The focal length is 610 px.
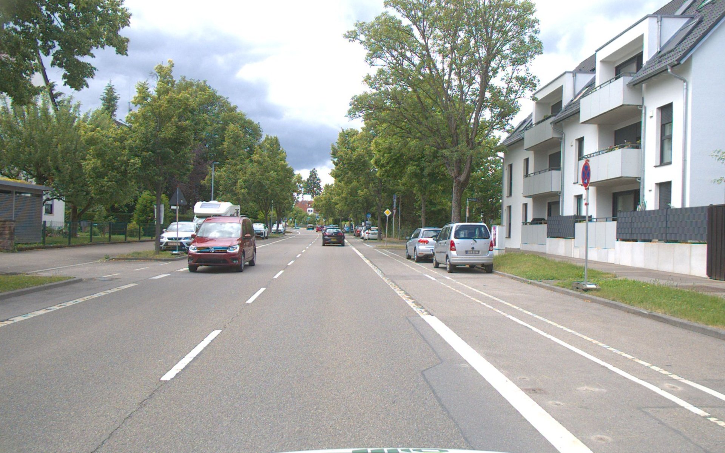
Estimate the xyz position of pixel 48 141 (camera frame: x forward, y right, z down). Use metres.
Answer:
(30.04, -15.79, -3.81)

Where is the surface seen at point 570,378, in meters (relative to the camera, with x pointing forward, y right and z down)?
(6.29, 2.08, 1.53)

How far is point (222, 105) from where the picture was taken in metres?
61.3

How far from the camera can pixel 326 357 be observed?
721 cm

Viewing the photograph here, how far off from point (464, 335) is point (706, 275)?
13055 millimetres

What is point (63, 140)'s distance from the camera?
31.4m

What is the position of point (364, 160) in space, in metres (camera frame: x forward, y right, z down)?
(54.83, -0.39, -5.37)

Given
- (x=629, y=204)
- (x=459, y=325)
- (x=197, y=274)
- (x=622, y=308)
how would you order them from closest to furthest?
(x=459, y=325)
(x=622, y=308)
(x=197, y=274)
(x=629, y=204)

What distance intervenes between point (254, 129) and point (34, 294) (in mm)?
50981

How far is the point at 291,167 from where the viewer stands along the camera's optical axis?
72415mm

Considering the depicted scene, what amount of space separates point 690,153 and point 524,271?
25.6 feet

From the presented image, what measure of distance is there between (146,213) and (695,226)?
3794 cm

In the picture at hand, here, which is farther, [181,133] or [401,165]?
[401,165]

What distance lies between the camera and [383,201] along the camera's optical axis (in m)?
68.4

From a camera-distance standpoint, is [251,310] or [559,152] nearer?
[251,310]

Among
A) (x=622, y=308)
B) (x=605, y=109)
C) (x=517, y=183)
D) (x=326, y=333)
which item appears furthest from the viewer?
(x=517, y=183)

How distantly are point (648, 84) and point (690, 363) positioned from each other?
66.9ft

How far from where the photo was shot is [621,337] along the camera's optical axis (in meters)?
8.76

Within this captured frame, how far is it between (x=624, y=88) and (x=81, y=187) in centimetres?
2615

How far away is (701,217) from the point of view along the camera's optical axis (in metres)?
18.8

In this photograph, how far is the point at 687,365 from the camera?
6977mm

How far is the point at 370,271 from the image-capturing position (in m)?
21.0

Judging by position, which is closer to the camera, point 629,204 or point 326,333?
point 326,333
